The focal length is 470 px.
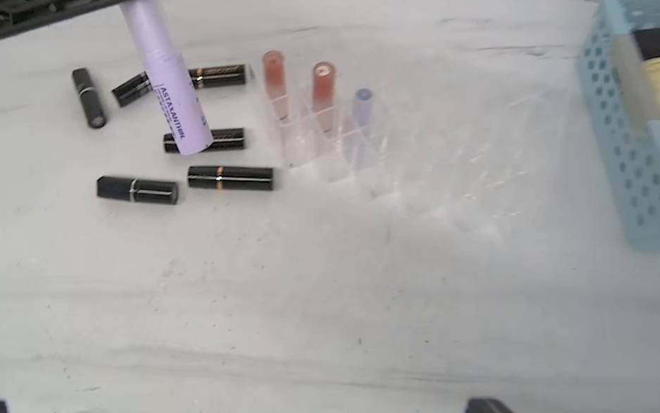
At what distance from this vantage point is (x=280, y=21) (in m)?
0.54

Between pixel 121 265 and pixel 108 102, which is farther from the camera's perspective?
pixel 108 102

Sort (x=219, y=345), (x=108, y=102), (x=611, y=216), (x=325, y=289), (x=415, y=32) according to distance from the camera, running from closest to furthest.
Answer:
(x=219, y=345)
(x=325, y=289)
(x=611, y=216)
(x=108, y=102)
(x=415, y=32)

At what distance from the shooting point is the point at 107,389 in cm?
34.9

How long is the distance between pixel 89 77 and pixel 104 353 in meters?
0.28

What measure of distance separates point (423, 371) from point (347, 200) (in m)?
0.14

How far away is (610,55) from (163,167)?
0.40 m

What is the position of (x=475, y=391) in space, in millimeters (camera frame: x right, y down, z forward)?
(95, 118, 371)

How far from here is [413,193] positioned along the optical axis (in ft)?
1.44

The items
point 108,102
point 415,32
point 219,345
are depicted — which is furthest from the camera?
point 415,32

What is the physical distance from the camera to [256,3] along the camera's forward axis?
557 millimetres

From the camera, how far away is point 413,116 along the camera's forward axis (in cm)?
48.0

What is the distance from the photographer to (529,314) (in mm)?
398

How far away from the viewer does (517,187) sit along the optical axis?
1.469 ft

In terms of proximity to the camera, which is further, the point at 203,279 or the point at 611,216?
the point at 611,216

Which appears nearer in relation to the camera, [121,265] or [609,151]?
[121,265]

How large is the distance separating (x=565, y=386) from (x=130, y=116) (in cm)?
43.0

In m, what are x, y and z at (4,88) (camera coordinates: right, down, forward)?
(-0.382, -0.127, 0.480)

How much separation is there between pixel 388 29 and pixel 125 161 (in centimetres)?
32.0

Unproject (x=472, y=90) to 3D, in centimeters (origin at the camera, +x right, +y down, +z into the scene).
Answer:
(13.5, -11.0, 49.7)

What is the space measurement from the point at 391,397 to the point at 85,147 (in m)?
0.35

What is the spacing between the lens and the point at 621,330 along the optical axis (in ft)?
1.30

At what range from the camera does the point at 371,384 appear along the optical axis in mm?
367
